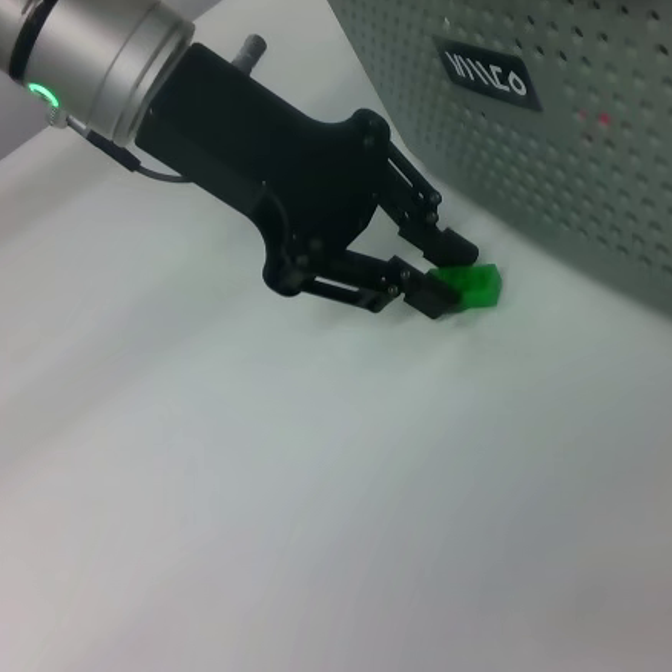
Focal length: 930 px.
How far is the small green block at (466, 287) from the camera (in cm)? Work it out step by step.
Actual span ≈ 1.8 cm
Endpoints: (465, 268), (468, 309)
Span in the image = sqrt((468 - 465)^2 + (309 - 268)^2) = 41 px
Distance from the camera = focal length * actual span / span in the image = 930 * 1.8 / 41 = 40.8 cm
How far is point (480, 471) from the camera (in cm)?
33.2
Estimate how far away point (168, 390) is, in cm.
44.4
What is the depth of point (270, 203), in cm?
33.2
